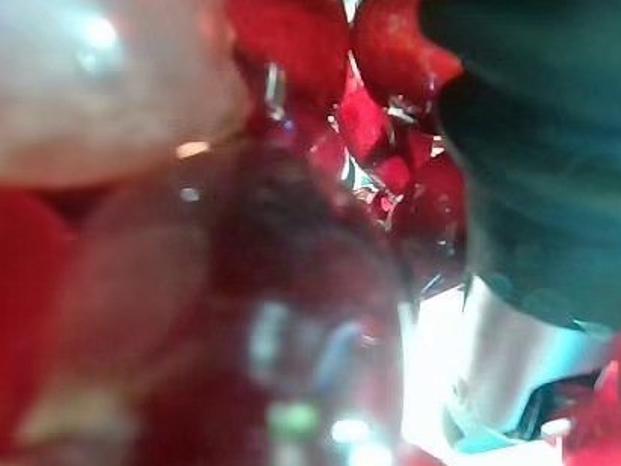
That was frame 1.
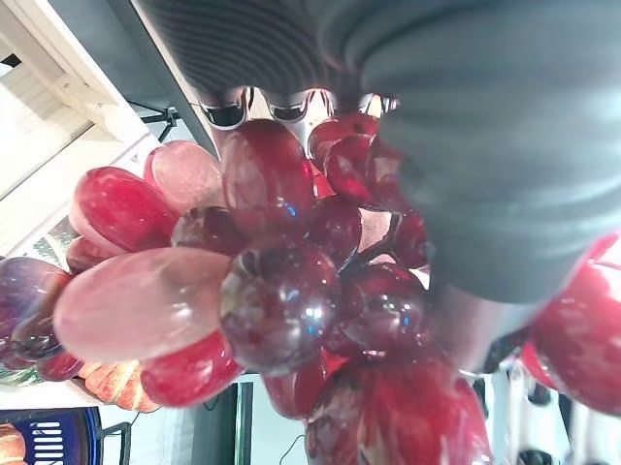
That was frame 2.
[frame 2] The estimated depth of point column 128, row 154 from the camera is 0.358 m.
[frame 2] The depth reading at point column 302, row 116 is 0.120 m.
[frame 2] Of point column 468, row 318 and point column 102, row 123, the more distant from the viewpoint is point column 102, row 123.
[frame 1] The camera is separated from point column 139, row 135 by 0.079 m.
